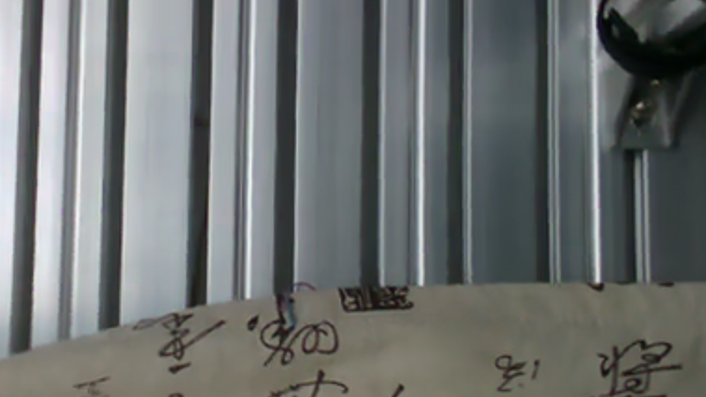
Based on this photo, what's the distance between the spot at pixel (554, 95) and the spot at pixel (567, 258) (centimetres)? 7.5
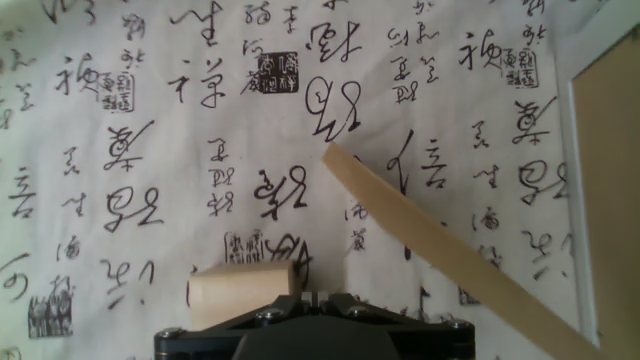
Based on this photo, what's the distance between the spot at pixel (210, 247) and the spot at pixel (491, 258) (centimetres)? 20.0
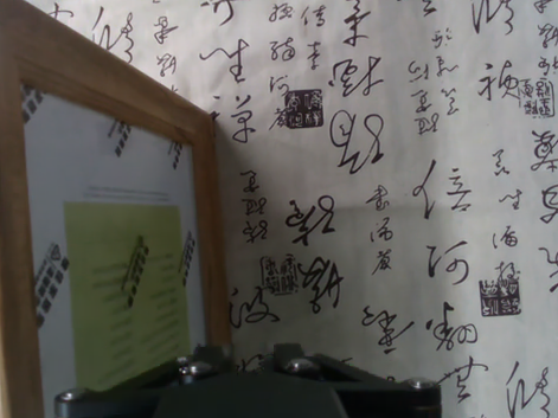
Based on this photo, what's the distance between the spot at pixel (104, 316) and the spot at pixel (264, 17) (centimetres)? 28.1
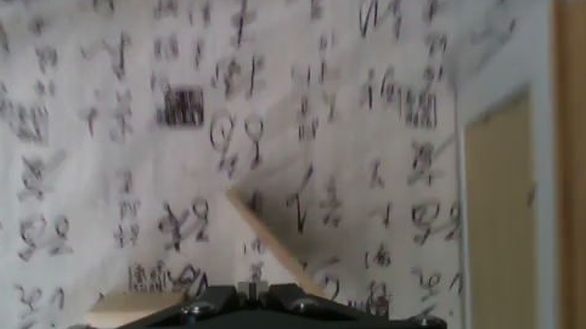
Based on this photo, what's the distance between the spot at pixel (102, 220) and the spot at pixel (376, 129) (centimetres)? 21.9
